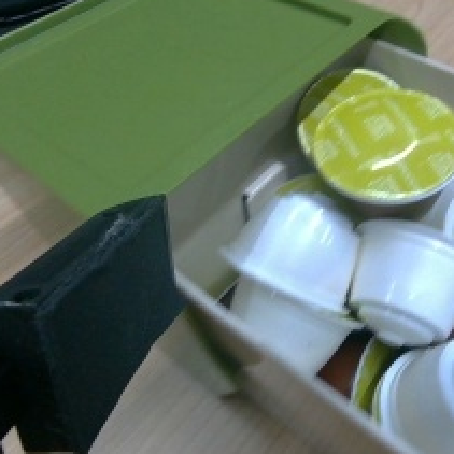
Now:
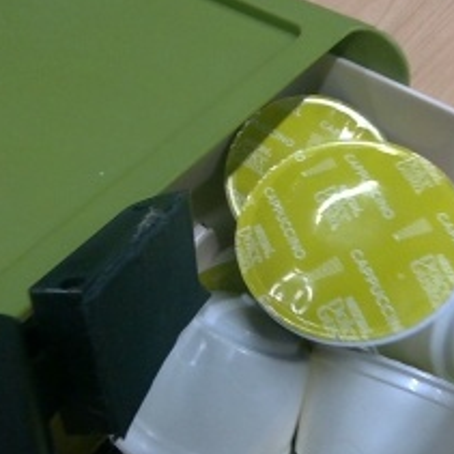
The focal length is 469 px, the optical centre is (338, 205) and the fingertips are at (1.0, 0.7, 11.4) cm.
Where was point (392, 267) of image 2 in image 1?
[415, 159]
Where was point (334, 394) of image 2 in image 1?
[378, 254]
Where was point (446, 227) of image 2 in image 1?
[451, 137]
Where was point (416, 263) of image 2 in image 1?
[431, 157]
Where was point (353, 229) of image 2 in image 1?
[389, 139]
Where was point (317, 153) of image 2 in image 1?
[364, 98]
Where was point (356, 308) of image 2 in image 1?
[392, 181]
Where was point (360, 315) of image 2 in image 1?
[395, 185]
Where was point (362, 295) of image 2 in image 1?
[397, 174]
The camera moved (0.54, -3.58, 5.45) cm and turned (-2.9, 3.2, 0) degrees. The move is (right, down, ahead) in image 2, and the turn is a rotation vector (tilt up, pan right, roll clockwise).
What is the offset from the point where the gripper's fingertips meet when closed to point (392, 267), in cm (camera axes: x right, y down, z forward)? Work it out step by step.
In image 1: (415, 159)
Lens distortion: small
With the camera's turn undone = (415, 159) rotated by (2.9, -3.2, 0) degrees = (389, 135)
Shift in y = 135 - 267 = -132 px
Pixels from centre = 135 - 205 = -70 px
Depth = (focal length × move down - pixels from centre × move ahead) / shift = (469 × (-3.58) - (-70) × 5.45) / (-132) = (-1679.02 - (-381.5)) / (-132) = -1297.52 / (-132) = 9.8 cm
Right of the camera = (x - centre x) × depth / focal length = (392 - 338) × 9.8 / 469 = 1.1 cm
Down from the camera = (y - centre y) × depth / focal length = (267 - 205) × 9.8 / 469 = 1.3 cm
Offset = (right, down, depth) - fingertips = (1.1, 1.3, 9.8) - (1.0, 0.7, 11.4) = (0.1, 0.6, -1.6) cm
Between the fingers? yes
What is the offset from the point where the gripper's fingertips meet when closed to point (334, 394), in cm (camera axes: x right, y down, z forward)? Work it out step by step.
In image 1: (378, 254)
Lens distortion: small
With the camera's turn undone = (378, 254) rotated by (2.9, -3.2, 0) degrees = (352, 230)
Shift in y = 230 - 394 = -164 px
Pixels from centre = 230 - 205 = 25 px
Depth = (focal length × move down - pixels from centre × move ahead) / shift = (469 × (-3.58) - 25 × 5.45) / (-164) = (-1679.02 - 136.25) / (-164) = -1815.27 / (-164) = 11.1 cm
Right of the camera = (x - centre x) × depth / focal length = (334 - 338) × 11.1 / 469 = -0.1 cm
Down from the camera = (y - centre y) × depth / focal length = (394 - 205) × 11.1 / 469 = 4.5 cm
Offset = (right, down, depth) - fingertips = (-0.1, 4.5, 11.1) - (1.0, 0.7, 11.4) = (-1.1, 3.8, -0.3) cm
Between the fingers? no
